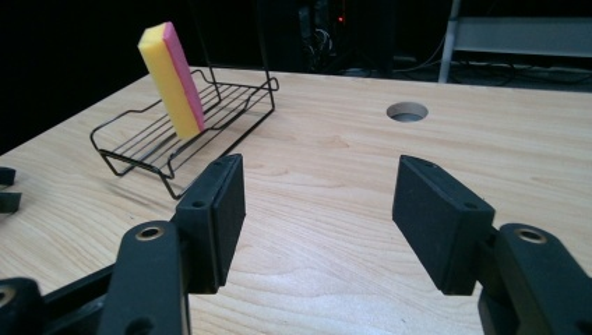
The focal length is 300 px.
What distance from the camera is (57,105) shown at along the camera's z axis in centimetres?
78.9

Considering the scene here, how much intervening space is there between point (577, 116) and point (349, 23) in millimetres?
1751

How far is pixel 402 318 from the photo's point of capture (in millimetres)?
198

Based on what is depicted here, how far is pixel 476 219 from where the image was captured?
0.229 feet

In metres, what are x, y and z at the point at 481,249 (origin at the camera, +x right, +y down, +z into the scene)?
(0.044, 0.019, 0.071)

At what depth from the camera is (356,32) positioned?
5.996 feet

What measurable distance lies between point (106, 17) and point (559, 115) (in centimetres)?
104.7

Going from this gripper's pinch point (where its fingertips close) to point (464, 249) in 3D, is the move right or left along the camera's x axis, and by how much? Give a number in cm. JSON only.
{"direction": "right", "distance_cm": 3.2}

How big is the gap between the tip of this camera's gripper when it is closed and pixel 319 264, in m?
0.144

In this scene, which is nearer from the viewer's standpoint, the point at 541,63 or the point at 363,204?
the point at 363,204

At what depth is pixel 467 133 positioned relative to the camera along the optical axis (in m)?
0.332

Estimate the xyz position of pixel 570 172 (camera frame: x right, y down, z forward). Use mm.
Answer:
(245, 5, 268)

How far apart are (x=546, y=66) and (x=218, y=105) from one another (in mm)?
1997

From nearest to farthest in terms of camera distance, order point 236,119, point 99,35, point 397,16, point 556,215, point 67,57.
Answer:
1. point 556,215
2. point 236,119
3. point 67,57
4. point 99,35
5. point 397,16

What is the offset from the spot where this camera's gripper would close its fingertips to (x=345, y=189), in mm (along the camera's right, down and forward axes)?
(40, 15, 184)

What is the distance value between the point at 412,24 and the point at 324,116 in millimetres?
1814

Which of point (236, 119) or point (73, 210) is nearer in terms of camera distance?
point (73, 210)

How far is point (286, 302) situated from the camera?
219mm

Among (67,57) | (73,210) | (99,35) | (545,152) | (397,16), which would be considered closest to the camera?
(545,152)

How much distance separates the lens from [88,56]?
834mm

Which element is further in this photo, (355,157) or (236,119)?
(236,119)

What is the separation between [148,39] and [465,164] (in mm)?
331

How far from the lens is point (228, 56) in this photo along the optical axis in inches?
51.12

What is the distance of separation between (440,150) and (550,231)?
119 millimetres

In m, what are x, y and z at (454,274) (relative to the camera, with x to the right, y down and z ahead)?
(0.039, 0.026, 0.075)

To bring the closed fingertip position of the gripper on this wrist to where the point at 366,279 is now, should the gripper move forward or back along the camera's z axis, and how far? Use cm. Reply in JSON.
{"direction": "forward", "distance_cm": 10.9}

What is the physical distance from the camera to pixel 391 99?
410 millimetres
